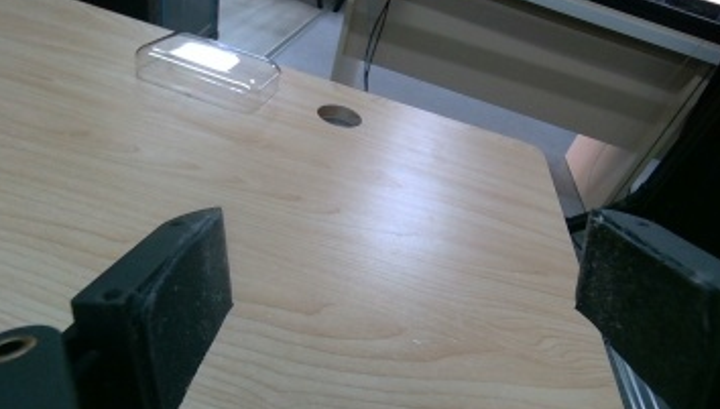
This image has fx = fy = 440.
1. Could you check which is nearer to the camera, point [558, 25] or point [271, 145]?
point [271, 145]
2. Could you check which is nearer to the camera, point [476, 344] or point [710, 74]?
point [476, 344]
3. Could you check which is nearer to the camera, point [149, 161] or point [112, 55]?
point [149, 161]
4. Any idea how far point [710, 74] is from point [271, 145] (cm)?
128.5
